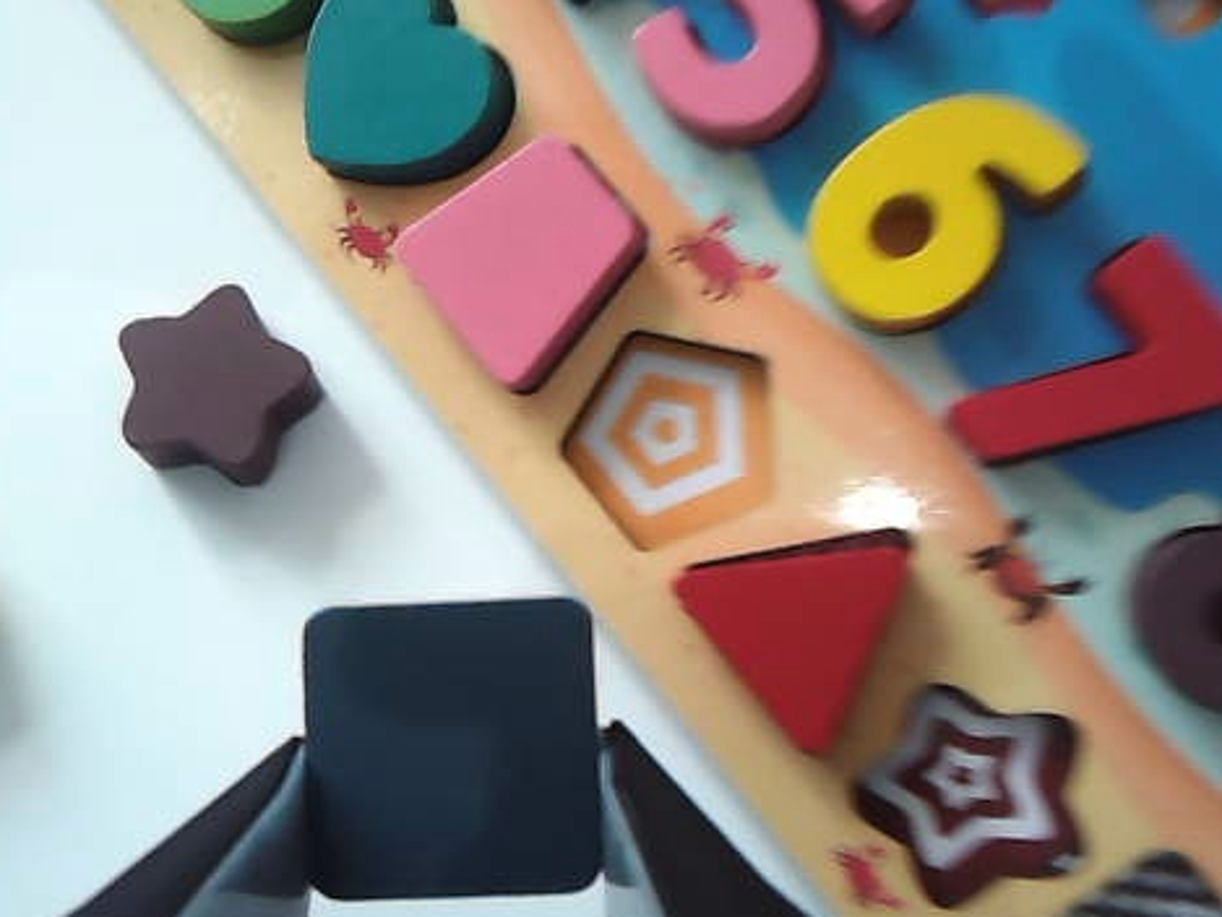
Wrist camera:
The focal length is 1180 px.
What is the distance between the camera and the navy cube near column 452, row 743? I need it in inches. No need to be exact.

Around 5 in.

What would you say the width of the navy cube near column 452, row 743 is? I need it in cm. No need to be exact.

Around 3 cm across.

